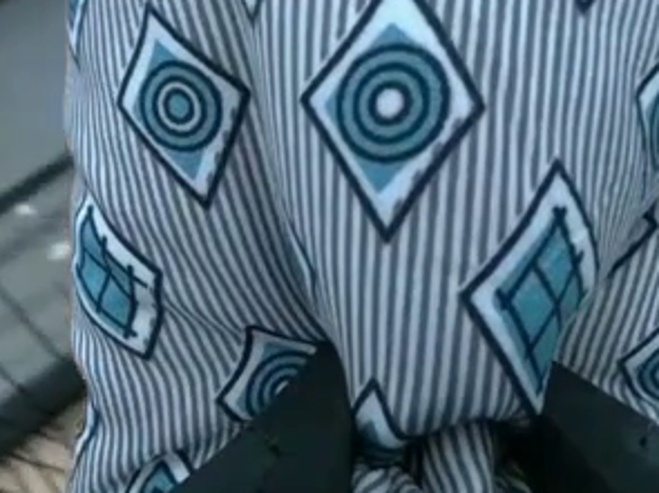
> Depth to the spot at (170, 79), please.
Around 9.8 centimetres.
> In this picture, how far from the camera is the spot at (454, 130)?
7.9 centimetres or so.
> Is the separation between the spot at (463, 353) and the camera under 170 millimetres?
Yes
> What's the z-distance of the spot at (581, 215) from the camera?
That's 8.2 centimetres.
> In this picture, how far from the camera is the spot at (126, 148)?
The camera is 10.5 centimetres from the spot at (126, 148).
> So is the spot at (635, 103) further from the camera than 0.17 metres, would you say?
No
